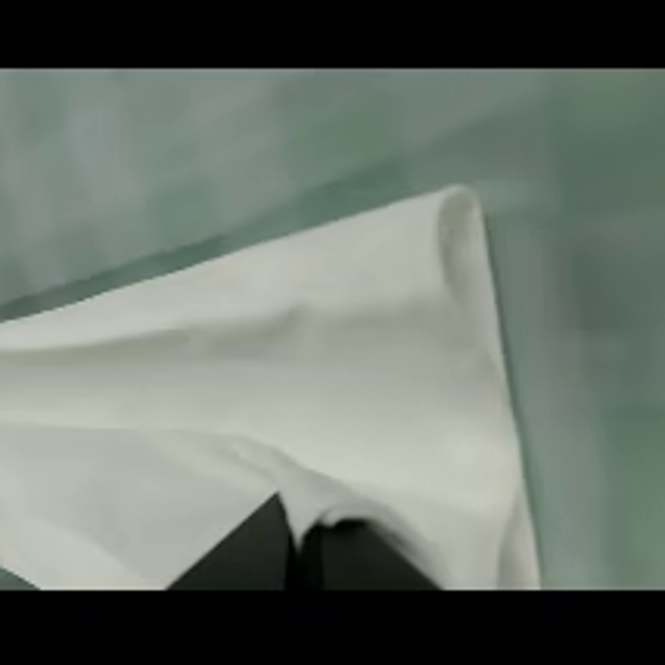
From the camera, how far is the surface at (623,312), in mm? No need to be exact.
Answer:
160
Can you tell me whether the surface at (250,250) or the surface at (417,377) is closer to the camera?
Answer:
surface at (417,377)
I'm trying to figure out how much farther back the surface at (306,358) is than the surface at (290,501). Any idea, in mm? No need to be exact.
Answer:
36
